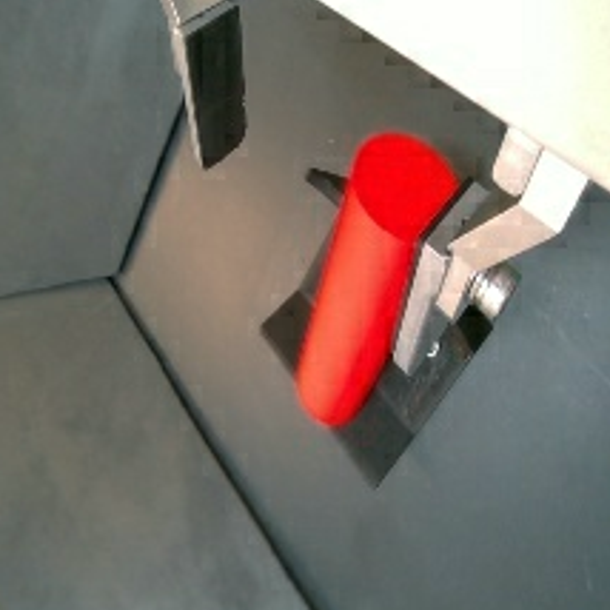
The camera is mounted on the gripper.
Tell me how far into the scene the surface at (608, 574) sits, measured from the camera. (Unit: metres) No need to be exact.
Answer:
From where the picture was taken, the surface at (608, 574) is about 0.27 m away.
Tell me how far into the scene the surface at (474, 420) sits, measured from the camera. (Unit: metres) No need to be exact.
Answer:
From where the picture was taken, the surface at (474, 420) is about 0.30 m away.
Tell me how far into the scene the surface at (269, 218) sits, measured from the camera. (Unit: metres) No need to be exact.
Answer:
From where the picture was taken, the surface at (269, 218) is about 0.37 m away.
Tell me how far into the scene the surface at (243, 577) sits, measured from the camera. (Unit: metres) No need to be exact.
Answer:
From where the picture was taken, the surface at (243, 577) is about 0.37 m away.
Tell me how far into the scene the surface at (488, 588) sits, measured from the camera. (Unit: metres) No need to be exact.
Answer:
From where the picture was taken, the surface at (488, 588) is about 0.30 m away.
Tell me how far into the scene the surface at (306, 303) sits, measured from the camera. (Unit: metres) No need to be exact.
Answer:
From where the picture was taken, the surface at (306, 303) is about 0.35 m away.
